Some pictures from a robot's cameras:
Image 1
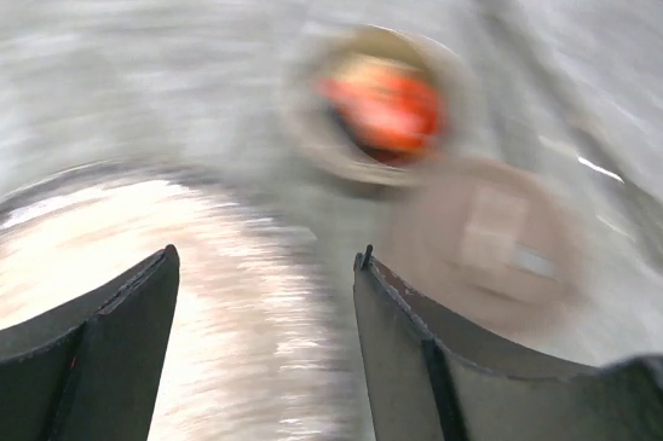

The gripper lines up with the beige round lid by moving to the right.
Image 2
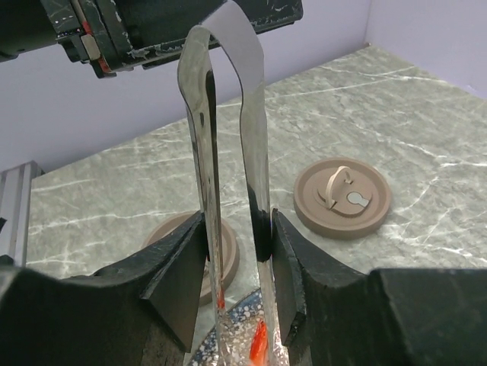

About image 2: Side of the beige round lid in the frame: right.
